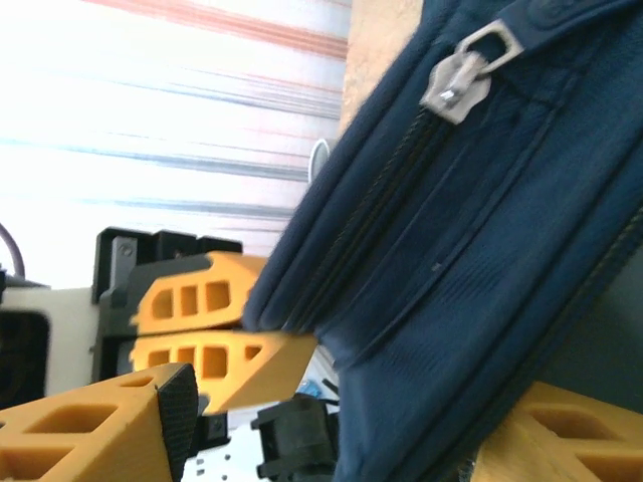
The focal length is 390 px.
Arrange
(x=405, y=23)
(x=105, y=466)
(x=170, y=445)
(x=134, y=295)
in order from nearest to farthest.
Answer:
1. (x=105, y=466)
2. (x=170, y=445)
3. (x=134, y=295)
4. (x=405, y=23)

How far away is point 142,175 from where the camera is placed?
2.038 ft

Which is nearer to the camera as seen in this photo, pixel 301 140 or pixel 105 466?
pixel 105 466

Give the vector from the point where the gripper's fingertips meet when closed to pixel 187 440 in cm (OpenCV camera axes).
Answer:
(-3.2, 1.0, -0.5)

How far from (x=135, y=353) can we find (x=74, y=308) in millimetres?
43

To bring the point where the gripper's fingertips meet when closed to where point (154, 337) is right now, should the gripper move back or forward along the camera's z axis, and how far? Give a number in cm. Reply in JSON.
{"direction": "forward", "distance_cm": 3.8}

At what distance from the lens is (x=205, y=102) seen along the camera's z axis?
0.63 meters

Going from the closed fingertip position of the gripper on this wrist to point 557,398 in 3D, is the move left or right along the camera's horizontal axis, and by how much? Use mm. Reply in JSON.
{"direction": "right", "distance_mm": 43}

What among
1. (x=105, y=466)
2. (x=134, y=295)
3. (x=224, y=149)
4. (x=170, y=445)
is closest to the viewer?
(x=105, y=466)

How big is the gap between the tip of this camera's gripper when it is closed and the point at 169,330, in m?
0.06

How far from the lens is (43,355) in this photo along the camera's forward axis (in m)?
0.15

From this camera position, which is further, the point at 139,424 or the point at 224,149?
the point at 224,149

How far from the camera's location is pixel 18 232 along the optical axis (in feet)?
1.90

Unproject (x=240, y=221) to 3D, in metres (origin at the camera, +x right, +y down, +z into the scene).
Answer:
(-0.145, -0.033, 0.690)

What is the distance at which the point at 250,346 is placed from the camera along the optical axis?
0.12 m

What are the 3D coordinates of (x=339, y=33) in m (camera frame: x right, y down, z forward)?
(0.028, -0.362, 0.684)

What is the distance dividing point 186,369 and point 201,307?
0.134ft

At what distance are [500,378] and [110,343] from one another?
13.4cm

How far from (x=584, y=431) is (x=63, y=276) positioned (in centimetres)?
70.7

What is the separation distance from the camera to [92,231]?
612 mm

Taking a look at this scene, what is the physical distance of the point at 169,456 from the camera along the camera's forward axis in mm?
79

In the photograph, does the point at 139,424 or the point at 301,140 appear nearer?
the point at 139,424

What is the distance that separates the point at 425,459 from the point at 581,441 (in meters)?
0.02

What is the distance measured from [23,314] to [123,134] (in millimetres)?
528

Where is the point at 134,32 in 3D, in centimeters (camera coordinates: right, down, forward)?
(-28.2, -30.9, 57.9)

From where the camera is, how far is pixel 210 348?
12.2 cm

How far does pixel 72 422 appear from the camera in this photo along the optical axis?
0.07 meters
